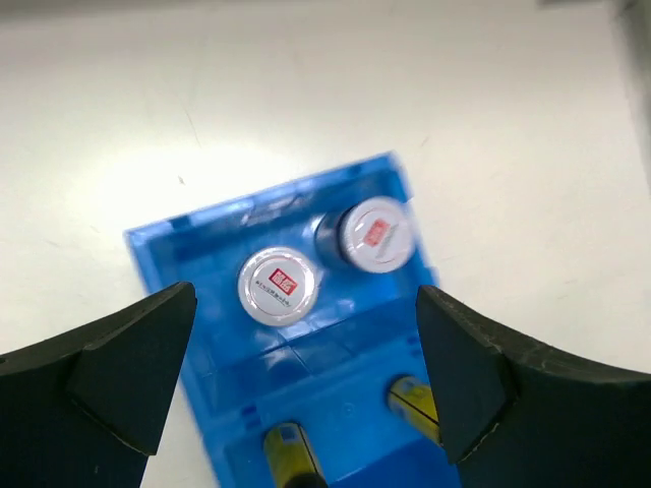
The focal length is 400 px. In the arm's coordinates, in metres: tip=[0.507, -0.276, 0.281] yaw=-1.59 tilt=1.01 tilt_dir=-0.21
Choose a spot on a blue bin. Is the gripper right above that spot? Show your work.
Blue bin: pixel (319, 395)
Going straight down, the gripper lands at: (253, 290)
Error right in the image ≈ 0.080 m
Error up in the image ≈ -0.109 m
Image right, in the arm's axes = (cos(yaw), sin(yaw)) = (cos(-1.59), sin(-1.59)) = (-0.019, -1.000)
Image up, in the arm's axes = (-sin(yaw), cos(yaw)) = (1.000, -0.019)
Move = error right * image right + error up * image up = 0.080 * (-0.019, -1.000) + (-0.109) * (1.000, -0.019) = (-0.111, -0.078) m
Target = tip + move = (0.507, -0.276) + (-0.111, -0.078) = (0.396, -0.354) m
Length of the move = sqrt((-0.111)^2 + (-0.078)^2) = 0.136 m
Lined up (within 0.02 m)? 0.136 >= 0.02, so no
